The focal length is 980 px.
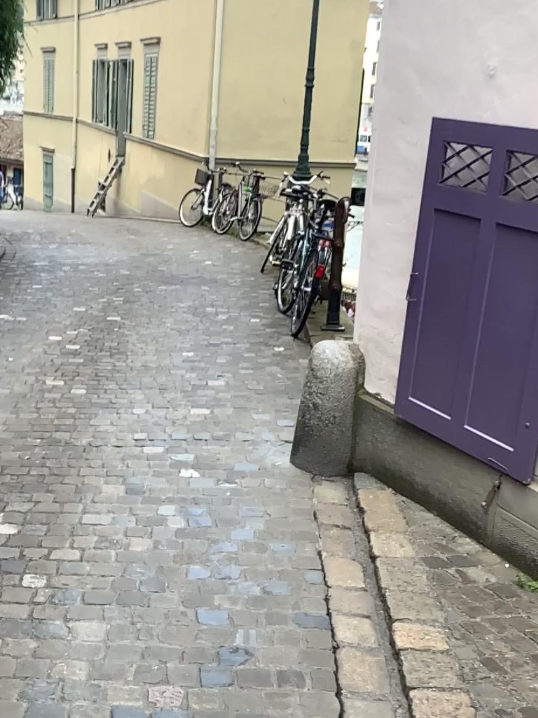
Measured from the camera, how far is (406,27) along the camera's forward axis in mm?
3712

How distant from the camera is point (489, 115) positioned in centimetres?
340

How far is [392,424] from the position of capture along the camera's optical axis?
3982 millimetres

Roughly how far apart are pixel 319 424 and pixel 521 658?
1.68 metres

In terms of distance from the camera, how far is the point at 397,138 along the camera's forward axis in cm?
383

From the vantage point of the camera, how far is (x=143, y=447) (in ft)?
14.6

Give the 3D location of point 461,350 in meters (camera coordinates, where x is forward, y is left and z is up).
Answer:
(3.58, -0.69, 0.03)

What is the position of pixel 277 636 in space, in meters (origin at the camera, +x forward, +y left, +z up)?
(2.89, -0.02, -0.81)

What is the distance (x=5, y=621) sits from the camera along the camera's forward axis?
2.86 meters

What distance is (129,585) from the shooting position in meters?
3.14

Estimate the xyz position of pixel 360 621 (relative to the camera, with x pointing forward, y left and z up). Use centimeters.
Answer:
(303, -28, -80)

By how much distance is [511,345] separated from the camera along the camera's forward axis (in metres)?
3.37

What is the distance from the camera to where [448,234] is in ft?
11.7
